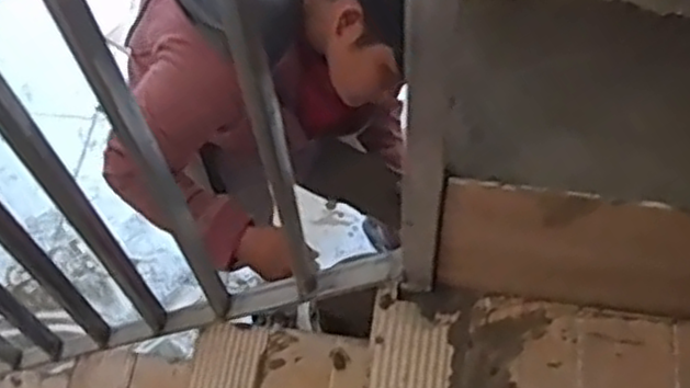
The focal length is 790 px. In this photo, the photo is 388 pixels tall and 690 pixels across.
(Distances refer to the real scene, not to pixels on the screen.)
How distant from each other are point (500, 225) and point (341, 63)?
416 millimetres

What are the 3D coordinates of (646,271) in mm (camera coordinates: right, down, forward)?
(302, 77, 788)

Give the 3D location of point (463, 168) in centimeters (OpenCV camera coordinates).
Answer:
(10.4, -2.3, 69.4)

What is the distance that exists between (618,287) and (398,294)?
0.24 m

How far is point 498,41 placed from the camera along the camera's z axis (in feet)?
2.28

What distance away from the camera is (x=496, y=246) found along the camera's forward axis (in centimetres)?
81.2

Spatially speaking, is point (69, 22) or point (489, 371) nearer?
point (69, 22)

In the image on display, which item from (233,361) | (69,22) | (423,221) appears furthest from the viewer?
(233,361)

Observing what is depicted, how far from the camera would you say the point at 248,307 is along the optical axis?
1047 mm

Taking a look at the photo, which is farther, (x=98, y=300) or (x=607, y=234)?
(x=98, y=300)

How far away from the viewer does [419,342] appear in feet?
2.85

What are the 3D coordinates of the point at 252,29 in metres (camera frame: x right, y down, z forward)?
(-0.063, -0.112, 0.544)

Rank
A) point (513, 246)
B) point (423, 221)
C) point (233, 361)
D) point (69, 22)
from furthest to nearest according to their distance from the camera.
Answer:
point (233, 361), point (513, 246), point (423, 221), point (69, 22)

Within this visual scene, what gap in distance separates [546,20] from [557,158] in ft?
0.45

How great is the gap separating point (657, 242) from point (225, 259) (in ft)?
2.05

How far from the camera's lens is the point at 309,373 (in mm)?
1107

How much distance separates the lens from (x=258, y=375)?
1.11 metres

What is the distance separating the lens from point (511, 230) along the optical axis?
30.67 inches

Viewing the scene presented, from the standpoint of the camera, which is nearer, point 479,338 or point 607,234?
point 607,234

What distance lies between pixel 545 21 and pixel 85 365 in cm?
99.1

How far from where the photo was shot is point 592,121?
2.263 feet

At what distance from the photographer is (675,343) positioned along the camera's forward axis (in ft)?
2.77

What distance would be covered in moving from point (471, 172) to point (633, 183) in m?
0.14
